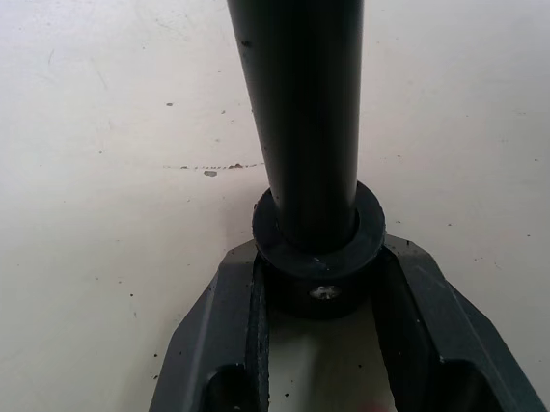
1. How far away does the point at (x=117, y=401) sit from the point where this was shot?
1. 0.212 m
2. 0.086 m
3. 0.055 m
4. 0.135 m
2
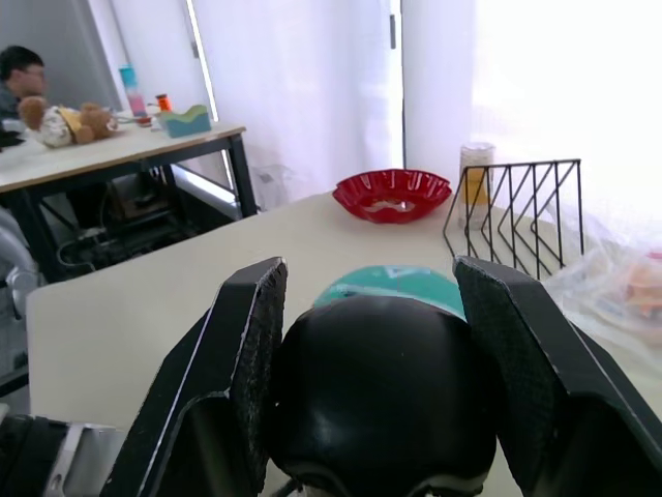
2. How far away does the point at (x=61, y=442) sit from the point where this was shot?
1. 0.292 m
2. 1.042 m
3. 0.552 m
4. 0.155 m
1
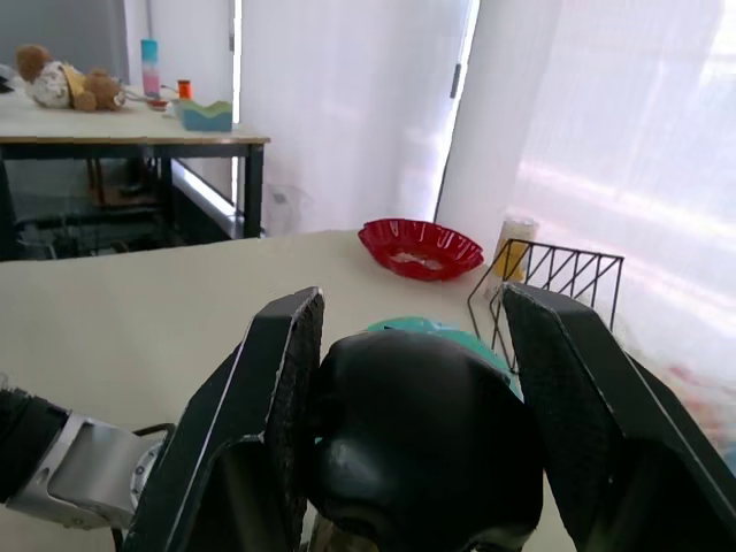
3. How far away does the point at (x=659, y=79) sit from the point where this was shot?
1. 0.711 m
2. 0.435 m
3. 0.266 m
1
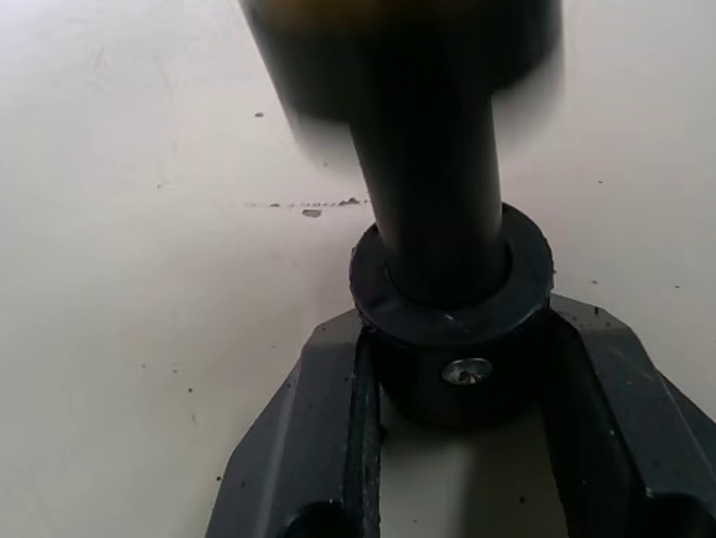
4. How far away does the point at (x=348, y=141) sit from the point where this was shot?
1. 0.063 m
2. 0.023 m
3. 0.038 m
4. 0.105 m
1
